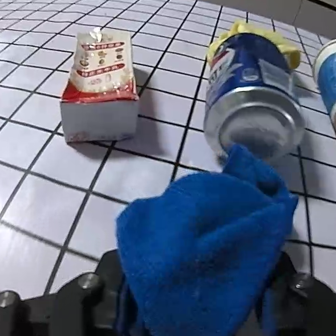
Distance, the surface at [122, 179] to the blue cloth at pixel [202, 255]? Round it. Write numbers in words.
ten centimetres
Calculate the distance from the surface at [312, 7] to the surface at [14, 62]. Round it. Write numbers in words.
one hundred fifty-one centimetres
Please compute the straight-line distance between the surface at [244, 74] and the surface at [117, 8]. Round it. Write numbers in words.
thirty centimetres
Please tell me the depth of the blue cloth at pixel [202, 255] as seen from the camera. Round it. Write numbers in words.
eight centimetres
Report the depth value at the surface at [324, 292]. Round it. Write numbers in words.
seven centimetres
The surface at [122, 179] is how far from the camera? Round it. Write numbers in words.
seventeen centimetres
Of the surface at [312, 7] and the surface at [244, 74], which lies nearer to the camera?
the surface at [244, 74]
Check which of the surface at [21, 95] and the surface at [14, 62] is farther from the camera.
the surface at [14, 62]
